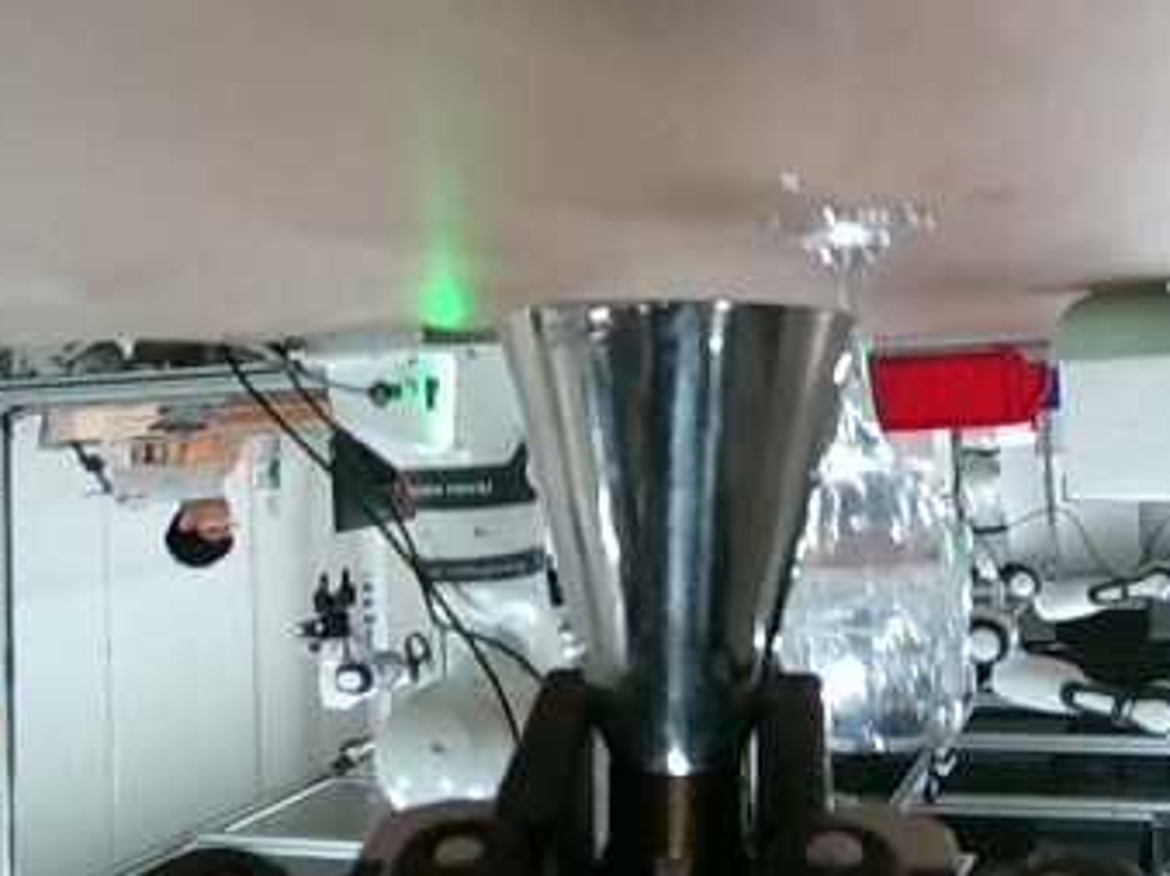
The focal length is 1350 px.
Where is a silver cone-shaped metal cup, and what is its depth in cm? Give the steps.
Position in the image: (676, 413)
Opposite edges: (676, 302), (676, 773)
Apparent span = 773 - 302 = 471 px
True span ≈ 4.8 cm
Distance from the camera = focal length · true span / apparent span = 1350 · 4.8 / 471 = 13.8 cm
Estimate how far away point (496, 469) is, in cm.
114.3
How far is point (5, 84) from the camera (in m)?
0.251
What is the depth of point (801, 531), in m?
0.144
